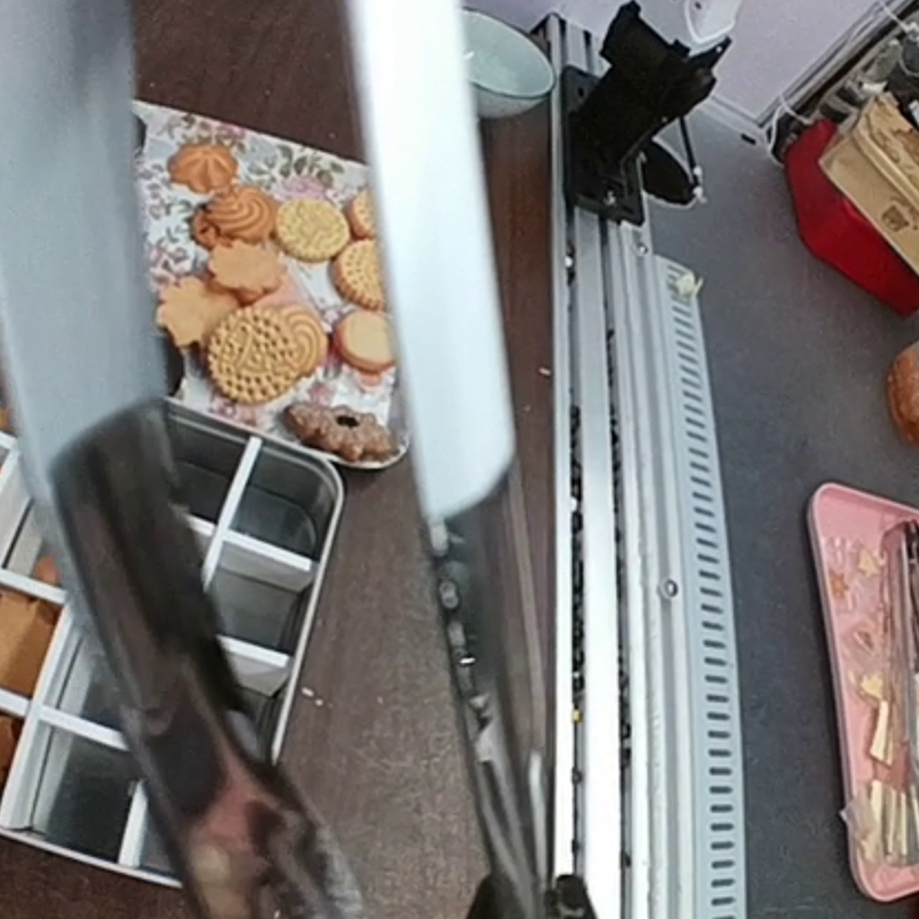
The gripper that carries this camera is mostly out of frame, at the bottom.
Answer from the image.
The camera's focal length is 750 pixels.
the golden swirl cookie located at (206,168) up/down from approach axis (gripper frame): 123 millimeters up
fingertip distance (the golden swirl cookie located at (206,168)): 442 millimeters
